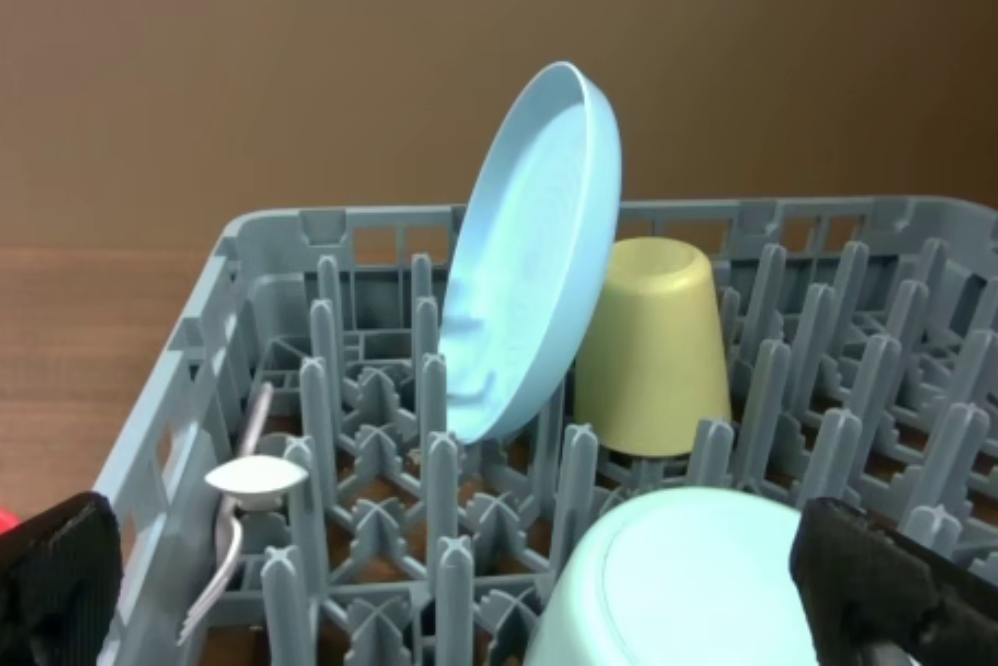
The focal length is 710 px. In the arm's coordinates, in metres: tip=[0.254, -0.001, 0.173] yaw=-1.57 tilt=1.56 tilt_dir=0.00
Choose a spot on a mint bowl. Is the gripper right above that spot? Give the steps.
Mint bowl: at (683, 579)
Going straight down, the gripper lands: below the image
Gap right in the image ≈ 0.065 m
Gap up in the image ≈ 0.073 m
Image right, in the arm's axes = (cos(yaw), sin(yaw)) = (cos(-1.57), sin(-1.57)) = (0.001, -1.000)
Image up, in the arm's axes = (-sin(yaw), cos(yaw)) = (1.000, 0.001)
Move = gap right × image right + gap up × image up = 0.065 × (0.001, -1.000) + 0.073 × (1.000, 0.001) = (0.073, -0.065) m
New position = tip + move = (0.254, -0.001) + (0.073, -0.065) = (0.327, -0.066) m
Distance to move = √(0.073² + (-0.065)²) = 0.098 m
Lined up (within 0.02 m)? 0.098 ≥ 0.02, so no
